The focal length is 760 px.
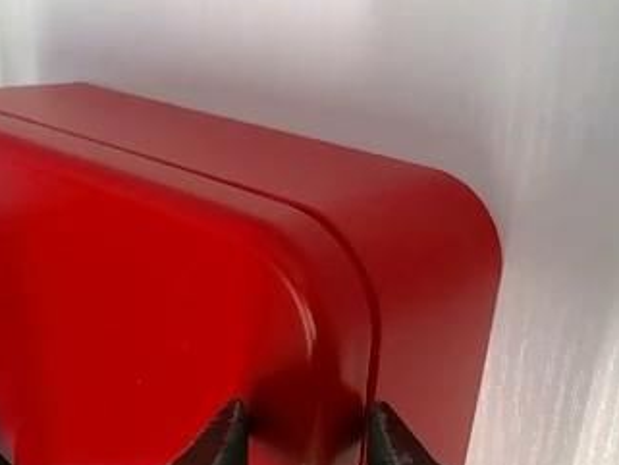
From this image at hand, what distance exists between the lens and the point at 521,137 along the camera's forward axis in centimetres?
16.8

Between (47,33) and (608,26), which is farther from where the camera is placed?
(47,33)

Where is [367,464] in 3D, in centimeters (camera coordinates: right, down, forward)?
(1.1, 4.4, 14.1)

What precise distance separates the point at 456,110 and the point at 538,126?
0.020 m

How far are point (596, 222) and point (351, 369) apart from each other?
66 mm

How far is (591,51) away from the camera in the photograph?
0.155m

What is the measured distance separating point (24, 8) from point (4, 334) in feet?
0.427

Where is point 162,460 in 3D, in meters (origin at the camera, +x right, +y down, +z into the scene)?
(-0.033, 0.052, 0.167)

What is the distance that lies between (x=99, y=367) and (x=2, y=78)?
16.5 centimetres

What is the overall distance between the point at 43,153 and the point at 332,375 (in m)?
0.090

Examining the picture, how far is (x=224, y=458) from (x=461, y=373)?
8.4 centimetres

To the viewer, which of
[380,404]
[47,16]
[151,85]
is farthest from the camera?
[47,16]

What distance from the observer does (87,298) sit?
0.173 m

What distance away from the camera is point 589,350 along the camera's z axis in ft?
0.547

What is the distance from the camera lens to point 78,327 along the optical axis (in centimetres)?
17.8

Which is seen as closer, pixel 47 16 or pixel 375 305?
pixel 375 305

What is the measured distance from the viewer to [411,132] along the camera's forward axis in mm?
186

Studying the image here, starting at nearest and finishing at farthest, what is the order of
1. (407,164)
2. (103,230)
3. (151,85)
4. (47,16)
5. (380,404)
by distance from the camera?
(380,404) → (103,230) → (407,164) → (151,85) → (47,16)

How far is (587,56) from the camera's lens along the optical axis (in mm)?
156

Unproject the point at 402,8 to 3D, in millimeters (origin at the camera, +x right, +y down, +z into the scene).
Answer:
(22, -51, 181)

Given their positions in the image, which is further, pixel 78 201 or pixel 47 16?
pixel 47 16

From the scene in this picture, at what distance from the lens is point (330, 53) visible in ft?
0.645

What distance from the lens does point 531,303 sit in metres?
0.174
